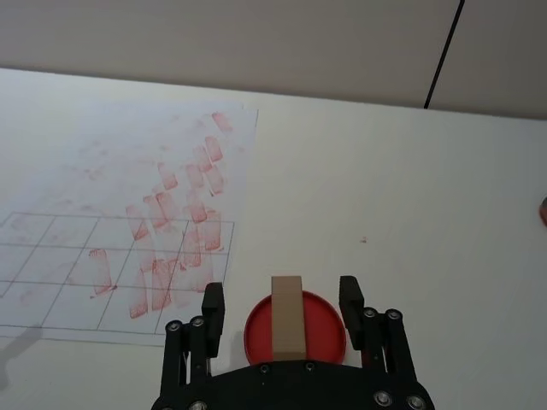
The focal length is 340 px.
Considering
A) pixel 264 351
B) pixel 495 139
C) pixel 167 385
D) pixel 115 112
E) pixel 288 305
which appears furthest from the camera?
pixel 115 112

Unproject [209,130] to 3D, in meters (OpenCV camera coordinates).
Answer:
(-0.065, -0.079, 0.353)

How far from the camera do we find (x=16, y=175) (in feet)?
1.027

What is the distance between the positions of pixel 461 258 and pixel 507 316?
1.87 inches

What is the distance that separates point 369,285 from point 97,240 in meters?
0.210

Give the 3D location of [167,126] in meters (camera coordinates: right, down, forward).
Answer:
(-0.111, -0.084, 0.358)

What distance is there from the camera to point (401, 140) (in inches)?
13.37

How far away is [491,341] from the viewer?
0.209m

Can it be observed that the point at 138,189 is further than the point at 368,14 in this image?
No

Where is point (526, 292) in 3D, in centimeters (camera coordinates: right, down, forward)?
(17.6, 6.1, 23.1)

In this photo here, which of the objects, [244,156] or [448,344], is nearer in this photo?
[448,344]

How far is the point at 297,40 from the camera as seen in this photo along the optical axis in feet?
1.258

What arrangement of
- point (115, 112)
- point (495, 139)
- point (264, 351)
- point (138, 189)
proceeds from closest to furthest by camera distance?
point (264, 351)
point (138, 189)
point (495, 139)
point (115, 112)

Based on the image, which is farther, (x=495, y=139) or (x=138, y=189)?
(x=495, y=139)

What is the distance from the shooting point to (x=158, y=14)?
1.284 ft

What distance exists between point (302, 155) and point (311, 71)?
0.142m

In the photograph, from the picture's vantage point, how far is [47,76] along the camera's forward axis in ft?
1.409

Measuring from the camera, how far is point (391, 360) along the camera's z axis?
0.428 ft

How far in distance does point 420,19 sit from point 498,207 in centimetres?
20.7

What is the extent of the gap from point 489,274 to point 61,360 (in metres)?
0.291

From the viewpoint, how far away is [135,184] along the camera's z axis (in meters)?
0.303

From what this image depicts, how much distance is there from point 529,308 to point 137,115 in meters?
0.392

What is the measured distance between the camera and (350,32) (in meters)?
0.366
